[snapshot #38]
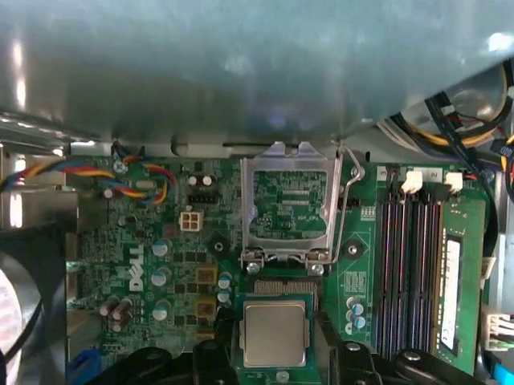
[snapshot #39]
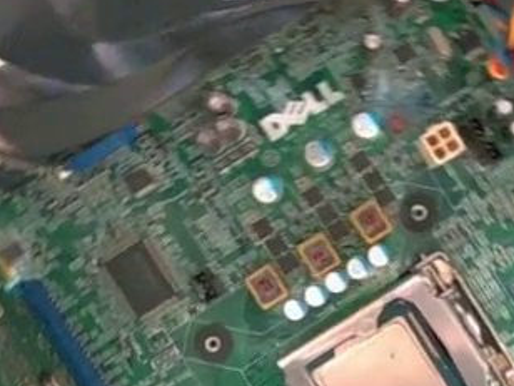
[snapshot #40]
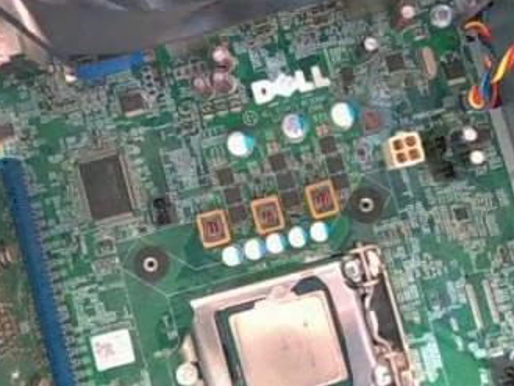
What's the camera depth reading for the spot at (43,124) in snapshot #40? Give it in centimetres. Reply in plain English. I'd say 21.2 cm.
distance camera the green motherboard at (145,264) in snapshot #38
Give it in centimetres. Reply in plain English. Roughly 17.8 cm from the viewpoint.
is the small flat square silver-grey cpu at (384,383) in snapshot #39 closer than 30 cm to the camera yep
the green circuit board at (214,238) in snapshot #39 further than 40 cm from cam nope
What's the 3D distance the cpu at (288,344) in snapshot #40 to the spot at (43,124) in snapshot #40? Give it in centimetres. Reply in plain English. About 11.2 cm apart.
